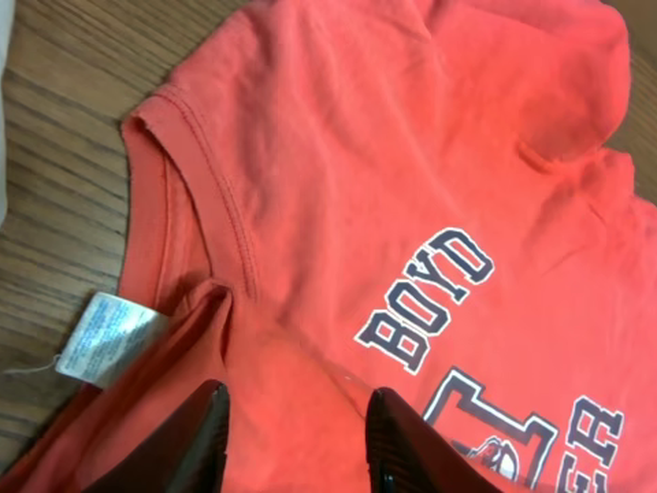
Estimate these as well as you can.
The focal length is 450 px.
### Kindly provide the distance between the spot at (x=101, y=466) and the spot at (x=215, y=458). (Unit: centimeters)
~9.5 cm

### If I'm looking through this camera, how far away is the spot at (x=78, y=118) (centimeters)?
Looks like 16.4 cm.

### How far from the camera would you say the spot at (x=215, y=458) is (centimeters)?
Approximately 8.3 cm.

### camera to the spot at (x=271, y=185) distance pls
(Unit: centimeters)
Maybe 20.1 cm.

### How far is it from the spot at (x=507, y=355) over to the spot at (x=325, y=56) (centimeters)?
About 19.9 cm, straight-line.

